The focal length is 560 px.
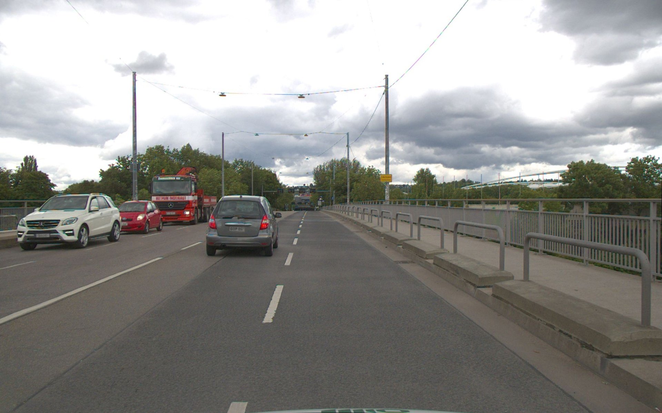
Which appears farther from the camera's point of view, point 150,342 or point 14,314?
point 14,314

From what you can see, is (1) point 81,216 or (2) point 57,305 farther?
(1) point 81,216

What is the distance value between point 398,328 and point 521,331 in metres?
1.49

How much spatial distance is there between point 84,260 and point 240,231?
457 cm

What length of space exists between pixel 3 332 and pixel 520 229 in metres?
12.6

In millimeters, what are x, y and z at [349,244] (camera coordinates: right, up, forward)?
(450, -1405, 19916)

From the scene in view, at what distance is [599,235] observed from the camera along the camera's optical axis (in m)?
11.0

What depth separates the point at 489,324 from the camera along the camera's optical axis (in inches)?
285

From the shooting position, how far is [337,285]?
10262 mm

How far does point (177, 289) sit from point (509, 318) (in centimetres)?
544

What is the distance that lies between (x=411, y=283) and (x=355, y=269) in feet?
7.48

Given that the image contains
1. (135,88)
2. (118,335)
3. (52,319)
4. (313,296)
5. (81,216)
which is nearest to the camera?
(118,335)

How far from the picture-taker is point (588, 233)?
1149cm

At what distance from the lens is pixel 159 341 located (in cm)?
614

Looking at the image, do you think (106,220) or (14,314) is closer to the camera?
(14,314)

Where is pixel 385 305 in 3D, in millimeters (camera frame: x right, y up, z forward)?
(737, -1469, 8419)

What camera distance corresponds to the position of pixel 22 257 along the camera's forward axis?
1610 cm

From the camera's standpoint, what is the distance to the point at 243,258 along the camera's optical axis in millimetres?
14612

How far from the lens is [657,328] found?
20.0 feet

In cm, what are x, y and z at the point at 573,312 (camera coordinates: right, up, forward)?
(261, -115, 614)

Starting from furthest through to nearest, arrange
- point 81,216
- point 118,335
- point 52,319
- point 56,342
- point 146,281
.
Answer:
point 81,216 → point 146,281 → point 52,319 → point 118,335 → point 56,342

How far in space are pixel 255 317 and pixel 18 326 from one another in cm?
281

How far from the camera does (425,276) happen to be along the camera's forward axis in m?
11.6
